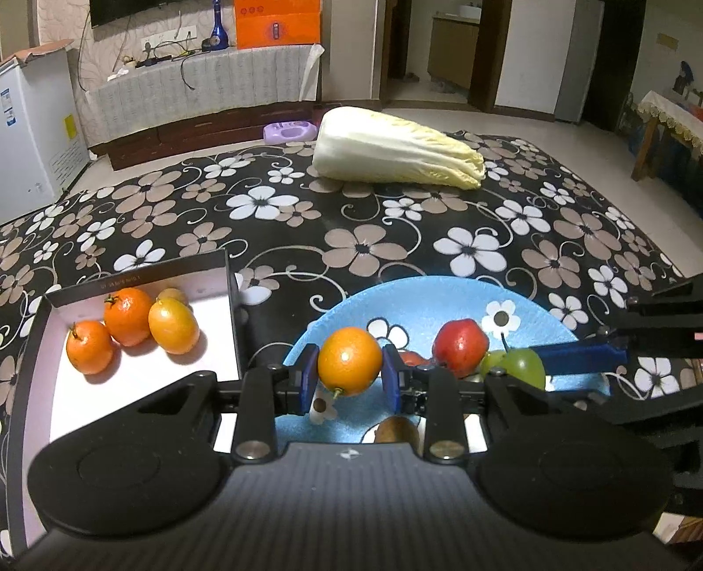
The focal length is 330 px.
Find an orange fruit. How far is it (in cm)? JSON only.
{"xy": [349, 360], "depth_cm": 13.9}
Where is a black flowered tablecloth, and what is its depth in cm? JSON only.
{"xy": [483, 245], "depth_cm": 30.5}
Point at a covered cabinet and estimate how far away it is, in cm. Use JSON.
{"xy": [202, 101], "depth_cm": 133.8}
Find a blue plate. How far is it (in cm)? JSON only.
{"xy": [421, 294], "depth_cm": 21.8}
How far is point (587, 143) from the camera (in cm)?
221.5
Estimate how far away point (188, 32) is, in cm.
133.1
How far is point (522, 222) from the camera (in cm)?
33.9
